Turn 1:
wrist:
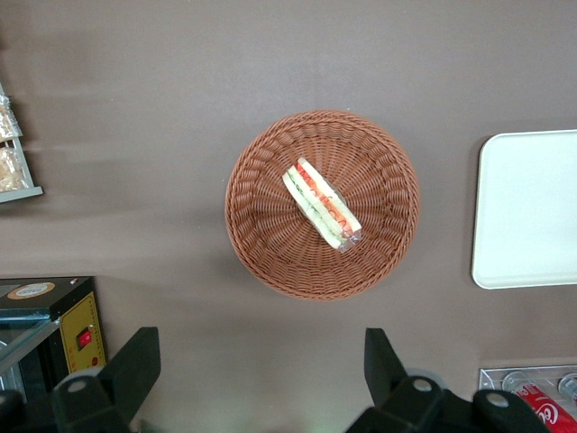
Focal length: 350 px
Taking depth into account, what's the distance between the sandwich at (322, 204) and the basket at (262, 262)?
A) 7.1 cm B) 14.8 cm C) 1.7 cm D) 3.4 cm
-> B
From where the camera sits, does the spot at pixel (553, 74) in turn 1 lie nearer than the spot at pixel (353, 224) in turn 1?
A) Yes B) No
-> B
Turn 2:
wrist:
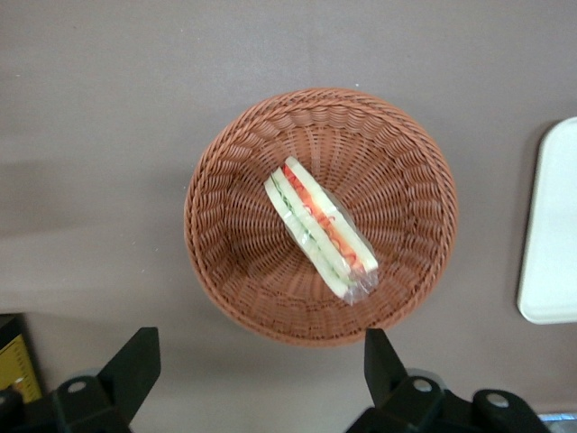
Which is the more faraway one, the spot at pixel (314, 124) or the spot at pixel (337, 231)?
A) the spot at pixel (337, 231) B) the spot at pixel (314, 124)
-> B
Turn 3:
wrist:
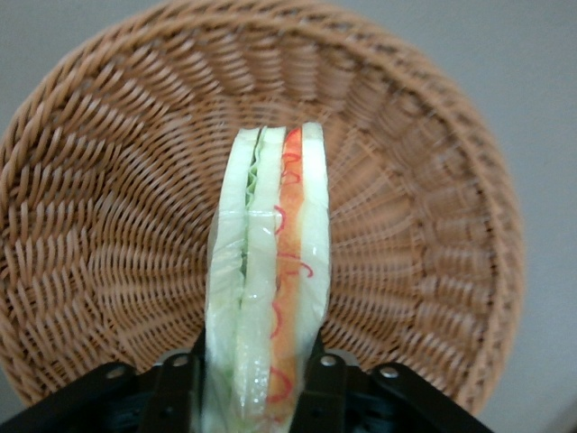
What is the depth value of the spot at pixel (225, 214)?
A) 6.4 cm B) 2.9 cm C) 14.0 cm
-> C
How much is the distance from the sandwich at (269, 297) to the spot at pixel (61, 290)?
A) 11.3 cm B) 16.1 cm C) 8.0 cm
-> B
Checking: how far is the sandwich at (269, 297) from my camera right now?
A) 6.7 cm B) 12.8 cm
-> B
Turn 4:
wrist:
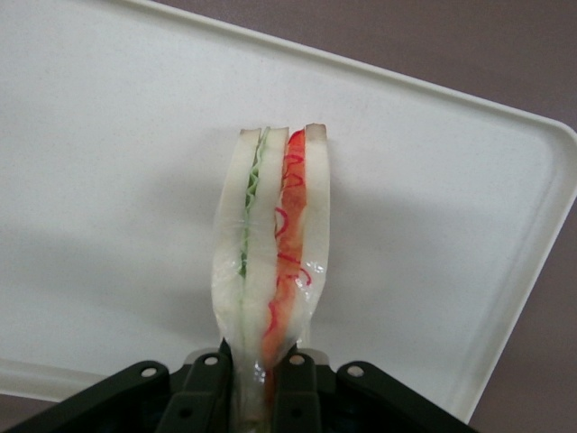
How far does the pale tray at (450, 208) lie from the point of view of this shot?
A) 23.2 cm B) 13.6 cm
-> A
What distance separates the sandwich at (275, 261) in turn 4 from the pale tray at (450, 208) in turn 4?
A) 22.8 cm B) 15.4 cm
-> B
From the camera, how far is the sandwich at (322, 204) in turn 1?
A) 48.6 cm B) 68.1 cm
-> A
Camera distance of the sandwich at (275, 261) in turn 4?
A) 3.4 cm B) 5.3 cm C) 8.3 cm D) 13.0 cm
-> D
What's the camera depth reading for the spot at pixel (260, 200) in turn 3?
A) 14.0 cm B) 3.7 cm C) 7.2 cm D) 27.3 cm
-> A
